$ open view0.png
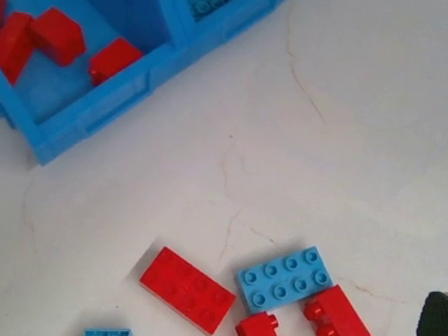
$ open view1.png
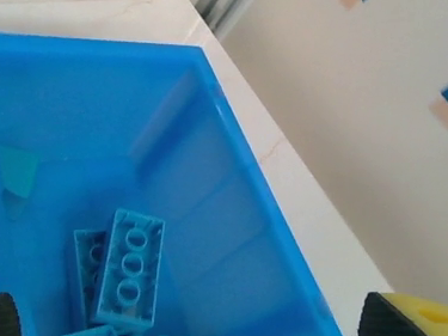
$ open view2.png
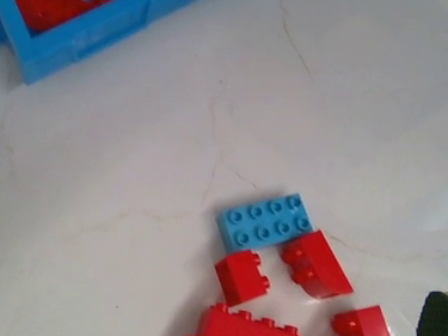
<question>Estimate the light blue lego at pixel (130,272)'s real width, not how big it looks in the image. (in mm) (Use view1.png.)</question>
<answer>31 millimetres</answer>
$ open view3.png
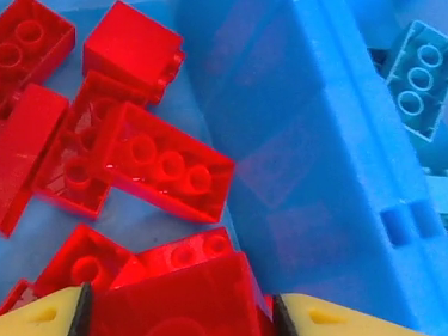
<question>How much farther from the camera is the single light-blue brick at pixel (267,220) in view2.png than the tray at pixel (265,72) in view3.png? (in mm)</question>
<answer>159 millimetres</answer>
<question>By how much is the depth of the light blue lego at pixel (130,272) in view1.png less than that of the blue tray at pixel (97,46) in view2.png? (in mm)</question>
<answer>102 millimetres</answer>
